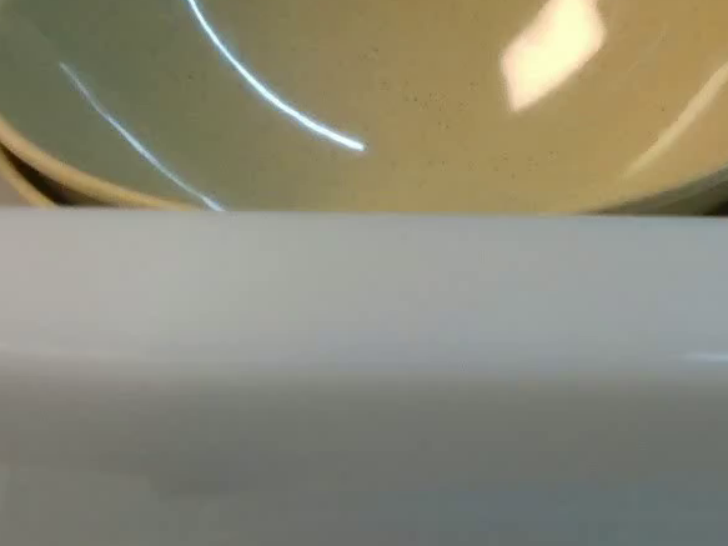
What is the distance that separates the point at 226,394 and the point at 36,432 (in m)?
0.025

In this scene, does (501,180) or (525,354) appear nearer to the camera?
(525,354)

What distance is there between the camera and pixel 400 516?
0.165 m

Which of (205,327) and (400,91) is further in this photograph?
(400,91)

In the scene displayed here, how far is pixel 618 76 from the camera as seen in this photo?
0.357 m

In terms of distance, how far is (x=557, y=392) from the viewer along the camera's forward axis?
13.0 centimetres

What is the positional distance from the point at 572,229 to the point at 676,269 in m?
0.014

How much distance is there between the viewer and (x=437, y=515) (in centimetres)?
16.4

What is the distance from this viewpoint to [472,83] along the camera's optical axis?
1.248 ft

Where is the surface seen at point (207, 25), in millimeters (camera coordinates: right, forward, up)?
(-47, 366, 76)

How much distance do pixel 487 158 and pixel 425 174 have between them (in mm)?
21

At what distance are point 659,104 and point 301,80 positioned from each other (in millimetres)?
116

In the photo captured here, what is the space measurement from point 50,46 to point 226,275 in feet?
0.687

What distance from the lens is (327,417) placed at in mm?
135

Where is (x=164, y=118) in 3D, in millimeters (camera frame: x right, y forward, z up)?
(-59, 355, 46)

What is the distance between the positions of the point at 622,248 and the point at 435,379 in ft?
0.100

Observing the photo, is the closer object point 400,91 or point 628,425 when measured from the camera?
point 628,425

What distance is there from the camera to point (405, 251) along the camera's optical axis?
0.143 meters

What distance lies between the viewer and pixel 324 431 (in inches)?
5.36

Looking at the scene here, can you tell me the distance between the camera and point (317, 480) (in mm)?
142

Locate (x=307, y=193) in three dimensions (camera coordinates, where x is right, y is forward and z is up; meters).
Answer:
(-0.018, 0.371, 0.025)
